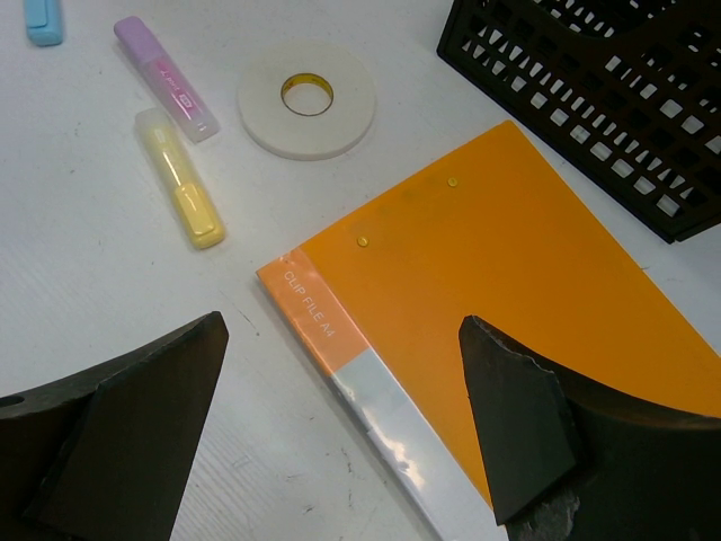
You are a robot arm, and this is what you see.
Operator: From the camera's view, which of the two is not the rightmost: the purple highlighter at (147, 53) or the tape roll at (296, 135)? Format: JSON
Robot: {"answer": "the purple highlighter"}
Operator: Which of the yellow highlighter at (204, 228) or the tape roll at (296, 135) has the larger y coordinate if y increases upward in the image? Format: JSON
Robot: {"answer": "the tape roll"}
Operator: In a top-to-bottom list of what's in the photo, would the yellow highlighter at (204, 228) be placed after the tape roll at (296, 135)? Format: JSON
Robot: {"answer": "yes"}
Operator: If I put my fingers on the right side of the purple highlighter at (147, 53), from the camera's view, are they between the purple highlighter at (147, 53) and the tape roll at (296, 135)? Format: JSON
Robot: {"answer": "yes"}
